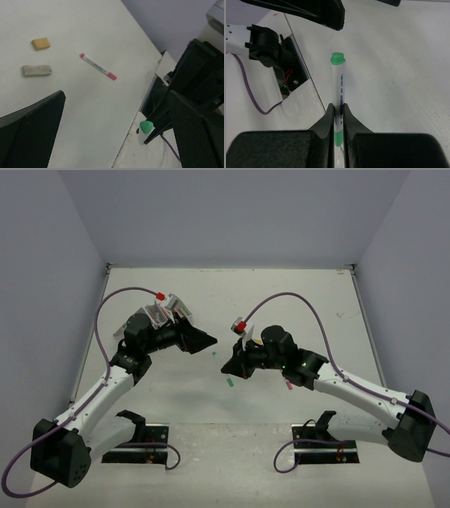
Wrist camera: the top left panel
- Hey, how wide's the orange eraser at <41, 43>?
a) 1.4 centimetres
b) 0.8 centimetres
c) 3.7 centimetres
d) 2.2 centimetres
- c
